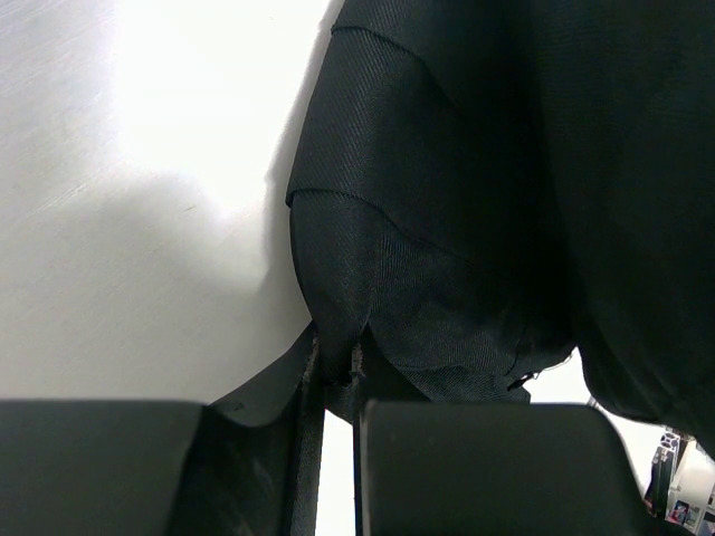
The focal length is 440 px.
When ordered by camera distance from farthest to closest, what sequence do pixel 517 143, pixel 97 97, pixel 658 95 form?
pixel 517 143 > pixel 658 95 > pixel 97 97

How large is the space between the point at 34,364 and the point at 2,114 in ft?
0.176

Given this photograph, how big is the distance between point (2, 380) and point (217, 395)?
54 millimetres

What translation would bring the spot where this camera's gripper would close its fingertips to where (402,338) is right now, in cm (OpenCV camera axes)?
(2.4, 1.0, 2.4)

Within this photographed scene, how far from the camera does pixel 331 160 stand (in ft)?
0.420

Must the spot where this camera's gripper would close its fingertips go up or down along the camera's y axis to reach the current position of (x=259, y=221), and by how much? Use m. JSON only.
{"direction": "up", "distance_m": 0.032}

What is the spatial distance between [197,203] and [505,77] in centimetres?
12.8

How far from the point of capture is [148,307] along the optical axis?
0.113 metres

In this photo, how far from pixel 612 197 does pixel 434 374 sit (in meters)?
0.102

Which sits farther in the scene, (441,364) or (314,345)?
(441,364)

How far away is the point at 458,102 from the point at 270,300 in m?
0.100

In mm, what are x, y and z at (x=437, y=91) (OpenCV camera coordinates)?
(28, -64, 155)

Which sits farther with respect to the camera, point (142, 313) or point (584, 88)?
point (584, 88)

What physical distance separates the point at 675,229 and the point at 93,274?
0.522 ft

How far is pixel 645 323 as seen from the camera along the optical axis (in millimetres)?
152

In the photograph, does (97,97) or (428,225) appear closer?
(97,97)

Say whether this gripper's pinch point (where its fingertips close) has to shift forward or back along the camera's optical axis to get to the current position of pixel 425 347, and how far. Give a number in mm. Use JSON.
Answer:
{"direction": "forward", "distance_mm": 33}

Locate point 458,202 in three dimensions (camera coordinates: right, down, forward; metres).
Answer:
(0.041, -0.028, 0.178)

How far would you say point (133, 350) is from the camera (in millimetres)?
113

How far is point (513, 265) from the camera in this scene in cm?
20.9

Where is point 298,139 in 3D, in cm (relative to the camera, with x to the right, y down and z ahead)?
(-1.8, -4.0, 13.2)

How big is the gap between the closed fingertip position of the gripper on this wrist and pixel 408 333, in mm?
37

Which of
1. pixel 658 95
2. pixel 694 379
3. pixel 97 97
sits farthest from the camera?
pixel 694 379

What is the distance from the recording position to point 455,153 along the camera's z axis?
17.0 cm

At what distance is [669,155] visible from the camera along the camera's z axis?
0.123m

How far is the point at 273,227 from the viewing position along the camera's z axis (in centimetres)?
13.3

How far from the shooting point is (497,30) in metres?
0.160
